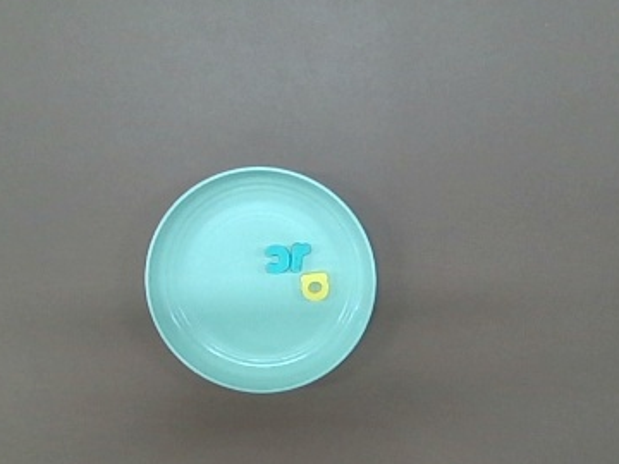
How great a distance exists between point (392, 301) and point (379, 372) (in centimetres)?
6.8

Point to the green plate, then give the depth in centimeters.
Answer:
(189,329), 58.9 centimeters

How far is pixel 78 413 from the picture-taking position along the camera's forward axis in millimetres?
607

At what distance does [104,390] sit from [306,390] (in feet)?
0.622

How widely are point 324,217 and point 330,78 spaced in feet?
0.383

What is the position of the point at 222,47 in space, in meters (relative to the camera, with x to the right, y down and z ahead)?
(-0.073, -0.153, 0.571)

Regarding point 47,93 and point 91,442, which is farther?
point 91,442

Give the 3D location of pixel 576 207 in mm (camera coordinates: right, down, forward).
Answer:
(233, -21, 593)

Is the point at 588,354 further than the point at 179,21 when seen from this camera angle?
Yes

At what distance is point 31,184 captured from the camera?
581 mm

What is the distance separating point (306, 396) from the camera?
610mm

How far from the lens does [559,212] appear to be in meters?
0.593

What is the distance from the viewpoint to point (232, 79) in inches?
22.62

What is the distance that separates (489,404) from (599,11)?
1.155 ft

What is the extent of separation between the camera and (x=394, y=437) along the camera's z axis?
616mm

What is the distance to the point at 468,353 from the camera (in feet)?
1.993

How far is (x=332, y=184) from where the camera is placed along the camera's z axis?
23.11 inches
